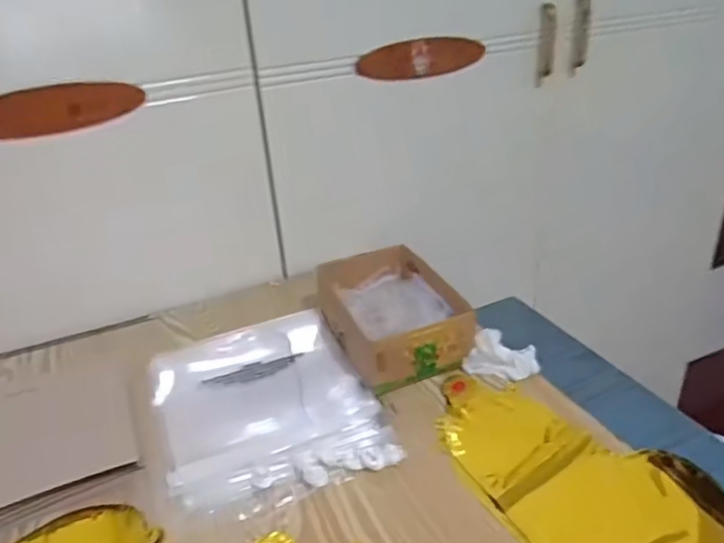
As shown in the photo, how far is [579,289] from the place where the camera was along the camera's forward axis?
5.111 feet

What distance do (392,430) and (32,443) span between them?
0.343 m

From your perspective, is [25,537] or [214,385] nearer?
[25,537]

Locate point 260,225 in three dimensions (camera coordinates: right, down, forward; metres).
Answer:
(-0.139, -0.063, 0.842)

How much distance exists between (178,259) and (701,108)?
1.055 metres

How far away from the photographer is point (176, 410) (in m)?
0.622

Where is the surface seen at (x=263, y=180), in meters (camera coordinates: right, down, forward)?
(-0.132, -0.121, 0.822)

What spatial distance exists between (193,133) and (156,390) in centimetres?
32.1

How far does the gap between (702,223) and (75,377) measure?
1284 millimetres

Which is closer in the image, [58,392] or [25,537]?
[25,537]

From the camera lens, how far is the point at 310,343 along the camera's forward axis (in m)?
0.717

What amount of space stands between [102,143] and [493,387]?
0.527 m

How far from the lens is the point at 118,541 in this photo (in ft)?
1.647

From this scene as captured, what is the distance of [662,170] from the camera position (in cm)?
135.0

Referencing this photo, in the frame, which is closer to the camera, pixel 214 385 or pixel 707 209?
pixel 214 385

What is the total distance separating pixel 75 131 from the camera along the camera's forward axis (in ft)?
2.326

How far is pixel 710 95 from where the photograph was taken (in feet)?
3.897

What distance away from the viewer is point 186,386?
0.653m

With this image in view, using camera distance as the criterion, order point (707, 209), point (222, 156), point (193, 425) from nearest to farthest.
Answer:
point (193, 425) < point (222, 156) < point (707, 209)

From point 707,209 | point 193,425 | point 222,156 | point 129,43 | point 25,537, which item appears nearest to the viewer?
point 25,537

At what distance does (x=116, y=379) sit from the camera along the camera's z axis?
0.652 m

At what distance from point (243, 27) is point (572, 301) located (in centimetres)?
114.1

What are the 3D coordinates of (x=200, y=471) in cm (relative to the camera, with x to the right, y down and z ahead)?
(-14.8, 18.4, 56.4)
